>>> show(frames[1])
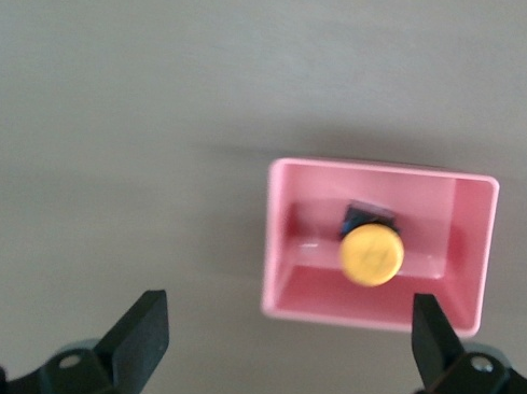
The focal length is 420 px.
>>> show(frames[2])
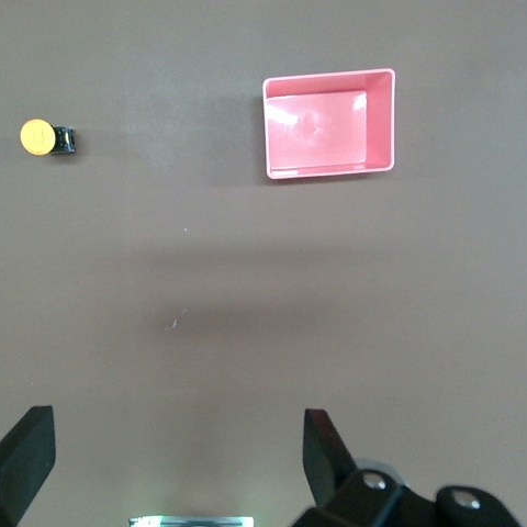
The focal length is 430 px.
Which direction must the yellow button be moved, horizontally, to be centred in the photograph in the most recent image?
right
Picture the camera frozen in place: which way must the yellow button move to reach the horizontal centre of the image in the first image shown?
left
